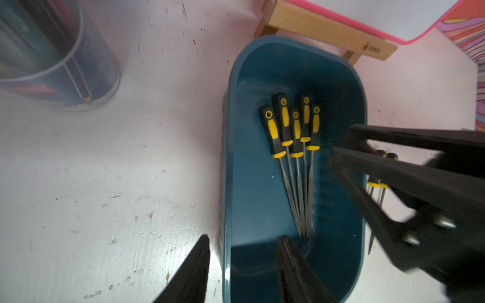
<question>To aim at the shallow teal plastic storage box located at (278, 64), where should the TCP go, across and up or down? In m, please.</question>
<answer>0.038 metres to the right, 0.082 metres up</answer>
<question>How far past the fingertips, in the pointing direction, is the wooden stand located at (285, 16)? In m, please.</question>
<answer>0.134 metres</answer>
<question>up or down, gripper frame, gripper line to the wooden stand, how far
In m, please.</question>
<answer>0.121 metres up</answer>
<question>What's the sideways correction so the jaws line up with the wooden stand? In m, please.</question>
<answer>0.040 metres to the right</answer>
<question>How far away from the viewer does the shallow teal plastic storage box sit? In m, please.</question>
<answer>0.180 metres</answer>
